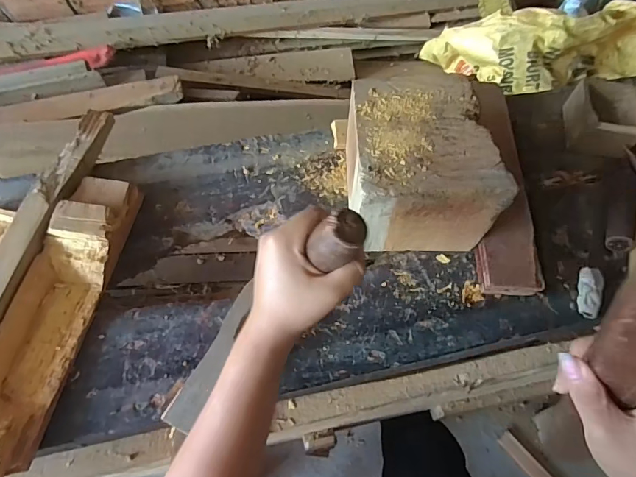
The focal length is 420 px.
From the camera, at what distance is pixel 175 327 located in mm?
522

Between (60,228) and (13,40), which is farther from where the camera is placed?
(13,40)

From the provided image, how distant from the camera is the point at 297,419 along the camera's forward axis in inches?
20.98

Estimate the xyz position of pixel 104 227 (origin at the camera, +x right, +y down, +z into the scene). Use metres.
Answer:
(-0.275, -0.015, 0.534)

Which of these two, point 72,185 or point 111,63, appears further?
point 111,63

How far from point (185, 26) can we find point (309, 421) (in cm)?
114.8

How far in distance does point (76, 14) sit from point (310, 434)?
55.53 inches

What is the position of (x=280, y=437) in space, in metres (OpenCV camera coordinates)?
(-0.062, 0.324, 0.677)

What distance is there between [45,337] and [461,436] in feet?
3.340

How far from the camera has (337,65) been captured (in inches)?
52.95

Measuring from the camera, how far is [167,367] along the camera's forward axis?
0.498 metres

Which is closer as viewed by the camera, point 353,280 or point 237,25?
point 353,280

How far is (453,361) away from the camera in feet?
1.749

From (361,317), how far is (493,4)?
131.1 centimetres

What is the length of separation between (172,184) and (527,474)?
1.089 m

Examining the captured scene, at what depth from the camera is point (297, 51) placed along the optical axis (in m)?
1.379

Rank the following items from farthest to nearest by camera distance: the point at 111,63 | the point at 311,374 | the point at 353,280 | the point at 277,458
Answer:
the point at 111,63 > the point at 277,458 > the point at 311,374 > the point at 353,280

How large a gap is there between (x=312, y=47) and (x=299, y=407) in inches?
47.05

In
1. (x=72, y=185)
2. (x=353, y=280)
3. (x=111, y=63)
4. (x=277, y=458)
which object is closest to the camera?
(x=353, y=280)

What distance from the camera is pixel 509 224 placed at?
559 millimetres

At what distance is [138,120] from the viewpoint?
0.967 meters

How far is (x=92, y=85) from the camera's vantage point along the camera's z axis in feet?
3.419

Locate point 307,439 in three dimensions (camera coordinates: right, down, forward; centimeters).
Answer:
(-1.7, 31.5, 65.1)
